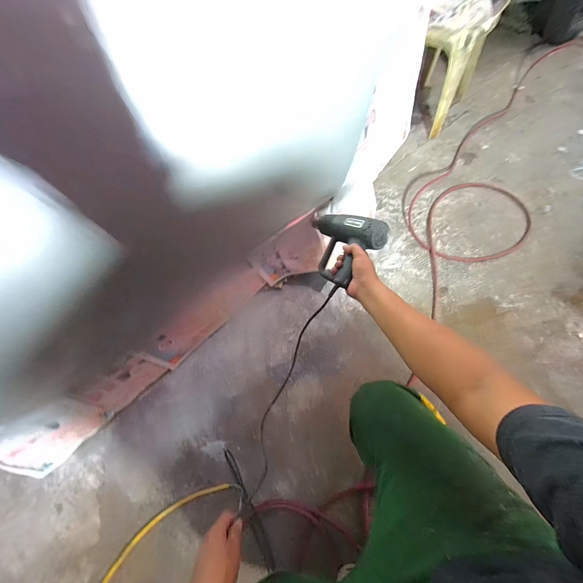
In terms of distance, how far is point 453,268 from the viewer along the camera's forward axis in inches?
42.42

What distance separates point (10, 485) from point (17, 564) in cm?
25.3

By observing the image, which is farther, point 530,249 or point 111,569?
point 530,249

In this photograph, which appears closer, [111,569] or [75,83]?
[75,83]

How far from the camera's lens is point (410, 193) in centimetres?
126.8

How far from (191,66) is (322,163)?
1.347ft

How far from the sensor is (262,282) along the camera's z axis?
1.03 meters

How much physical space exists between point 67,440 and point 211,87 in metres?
1.21

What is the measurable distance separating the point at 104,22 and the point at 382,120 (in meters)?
0.81

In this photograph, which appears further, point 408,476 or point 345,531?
point 345,531

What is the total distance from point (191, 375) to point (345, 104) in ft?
3.41

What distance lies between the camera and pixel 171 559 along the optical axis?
2.543ft

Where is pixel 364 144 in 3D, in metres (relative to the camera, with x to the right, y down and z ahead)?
(0.259, -0.520, 0.898)

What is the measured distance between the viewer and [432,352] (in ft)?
1.29

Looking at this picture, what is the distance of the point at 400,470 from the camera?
46.1 cm

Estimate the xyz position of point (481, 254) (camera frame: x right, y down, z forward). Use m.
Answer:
(0.824, -0.161, 1.103)

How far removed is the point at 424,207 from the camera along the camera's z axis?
4.073 ft

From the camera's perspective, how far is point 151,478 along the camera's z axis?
88.3 centimetres

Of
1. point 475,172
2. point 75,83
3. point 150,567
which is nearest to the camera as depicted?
point 75,83

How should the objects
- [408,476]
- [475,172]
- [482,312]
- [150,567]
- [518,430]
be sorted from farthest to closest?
1. [475,172]
2. [482,312]
3. [150,567]
4. [408,476]
5. [518,430]

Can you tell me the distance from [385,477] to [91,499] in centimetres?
103.1

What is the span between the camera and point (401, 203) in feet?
4.15

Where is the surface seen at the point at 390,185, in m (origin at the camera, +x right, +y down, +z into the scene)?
(0.521, -0.557, 1.334)
